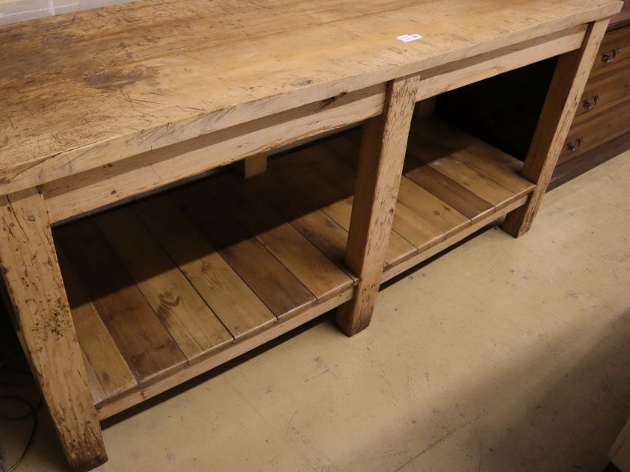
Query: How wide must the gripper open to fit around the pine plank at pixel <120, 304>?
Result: approximately 13 cm
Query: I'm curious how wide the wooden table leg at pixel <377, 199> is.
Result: approximately 11 cm
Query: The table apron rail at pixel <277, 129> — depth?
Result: approximately 183 cm
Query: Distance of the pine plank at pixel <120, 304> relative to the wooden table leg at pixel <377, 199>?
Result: approximately 76 cm
